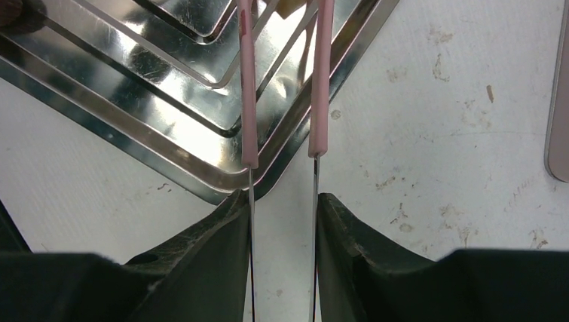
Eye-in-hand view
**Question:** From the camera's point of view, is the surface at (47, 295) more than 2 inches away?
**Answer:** No.

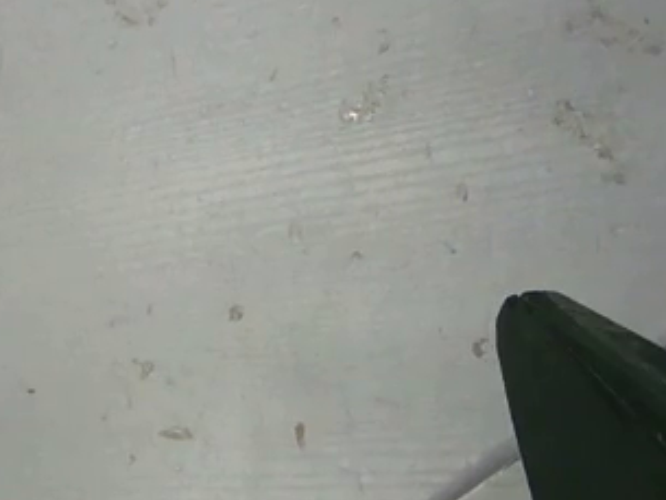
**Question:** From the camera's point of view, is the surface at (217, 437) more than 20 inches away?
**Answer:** No.

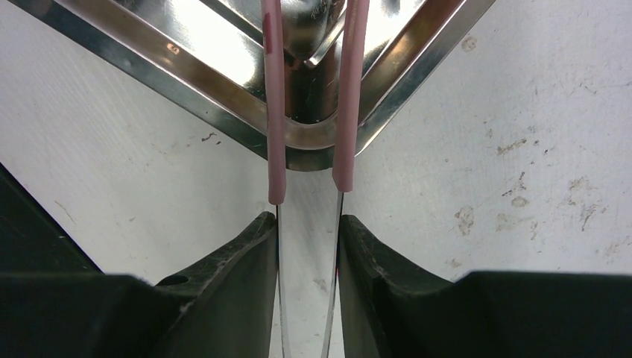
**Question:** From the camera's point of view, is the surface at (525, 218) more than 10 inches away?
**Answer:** No.

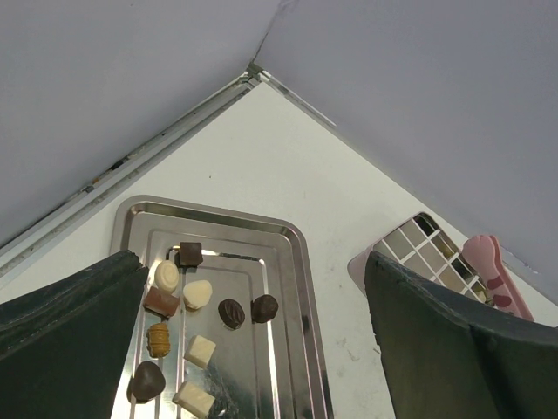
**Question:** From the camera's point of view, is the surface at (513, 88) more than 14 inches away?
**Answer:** Yes.

